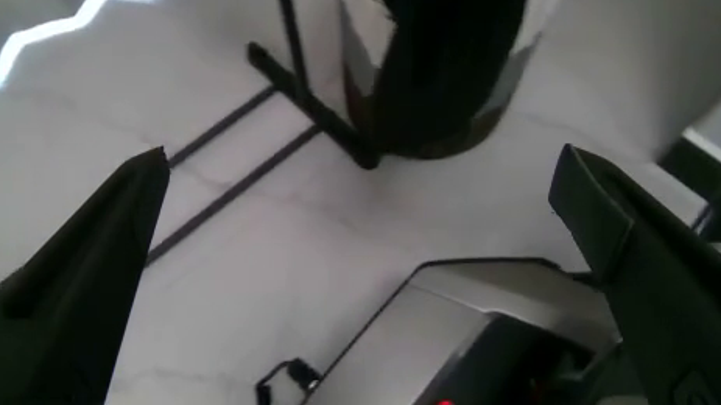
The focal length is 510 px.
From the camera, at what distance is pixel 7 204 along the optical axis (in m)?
0.939

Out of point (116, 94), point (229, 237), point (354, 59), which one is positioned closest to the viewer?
point (354, 59)

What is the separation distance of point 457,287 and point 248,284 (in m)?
0.409

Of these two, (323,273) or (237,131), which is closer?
(323,273)

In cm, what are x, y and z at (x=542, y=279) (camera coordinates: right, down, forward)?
(21.3, 9.0, 61.8)

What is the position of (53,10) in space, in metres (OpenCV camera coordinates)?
(-0.712, -0.446, 1.092)

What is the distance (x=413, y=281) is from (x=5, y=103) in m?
0.998

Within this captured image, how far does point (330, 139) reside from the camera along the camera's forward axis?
99.5 cm

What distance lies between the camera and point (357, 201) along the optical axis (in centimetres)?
93.6

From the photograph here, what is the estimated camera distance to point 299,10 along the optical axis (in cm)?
114.9

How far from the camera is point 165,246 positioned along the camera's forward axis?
89.7 cm

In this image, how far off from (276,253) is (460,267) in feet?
1.256

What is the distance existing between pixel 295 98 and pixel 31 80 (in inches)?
24.05

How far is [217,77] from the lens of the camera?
3.501ft

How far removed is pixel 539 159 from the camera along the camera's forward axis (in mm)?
963

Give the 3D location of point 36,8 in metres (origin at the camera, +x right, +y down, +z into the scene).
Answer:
(-0.739, -0.442, 1.069)

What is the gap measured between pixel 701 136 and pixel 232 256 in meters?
0.812

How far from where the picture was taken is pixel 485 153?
38.27 inches

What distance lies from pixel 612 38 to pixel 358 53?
644mm

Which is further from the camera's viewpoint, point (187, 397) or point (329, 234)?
point (329, 234)

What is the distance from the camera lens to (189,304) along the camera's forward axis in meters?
0.853

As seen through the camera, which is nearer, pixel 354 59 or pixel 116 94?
pixel 354 59

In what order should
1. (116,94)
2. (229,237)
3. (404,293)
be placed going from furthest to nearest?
(116,94) → (229,237) → (404,293)
